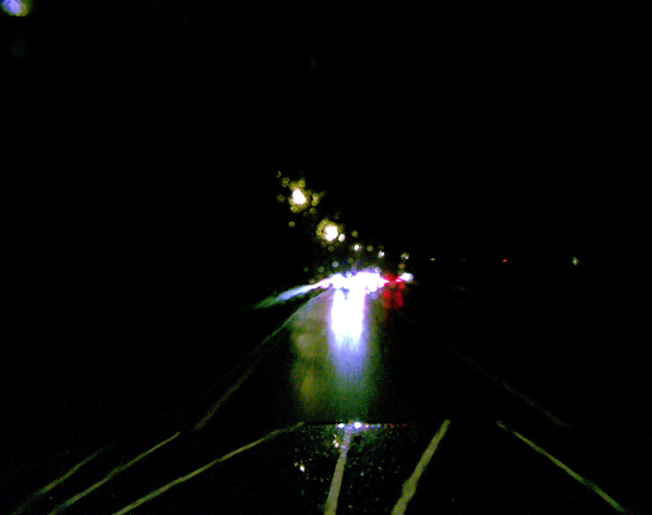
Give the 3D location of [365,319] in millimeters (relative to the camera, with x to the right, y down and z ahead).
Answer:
(1388, 2175, 9857)

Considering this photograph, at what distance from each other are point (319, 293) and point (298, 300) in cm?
525

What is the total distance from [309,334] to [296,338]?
0.60m

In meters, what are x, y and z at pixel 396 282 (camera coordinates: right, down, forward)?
(6.35, 2.25, 25.25)

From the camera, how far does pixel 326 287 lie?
32.2m

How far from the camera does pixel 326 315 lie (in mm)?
11433

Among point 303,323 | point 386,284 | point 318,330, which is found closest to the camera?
point 318,330

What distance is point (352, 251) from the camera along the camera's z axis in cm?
6862

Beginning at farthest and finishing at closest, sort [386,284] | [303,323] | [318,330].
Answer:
[386,284] > [303,323] > [318,330]

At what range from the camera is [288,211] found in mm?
19214

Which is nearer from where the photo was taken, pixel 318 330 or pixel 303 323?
pixel 318 330

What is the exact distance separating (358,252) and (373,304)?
54.7 metres

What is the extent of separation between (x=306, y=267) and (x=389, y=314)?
214 ft

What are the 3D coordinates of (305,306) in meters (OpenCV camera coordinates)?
(-1.00, 2.46, 14.30)

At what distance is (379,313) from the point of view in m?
11.6

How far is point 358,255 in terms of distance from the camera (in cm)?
6843

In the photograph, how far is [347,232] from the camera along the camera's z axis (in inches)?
1697

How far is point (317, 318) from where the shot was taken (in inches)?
425

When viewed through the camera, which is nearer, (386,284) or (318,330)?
(318,330)

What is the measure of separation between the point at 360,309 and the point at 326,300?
5.03 m

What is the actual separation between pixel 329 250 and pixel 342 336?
36.4 meters

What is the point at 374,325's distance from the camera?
895 centimetres
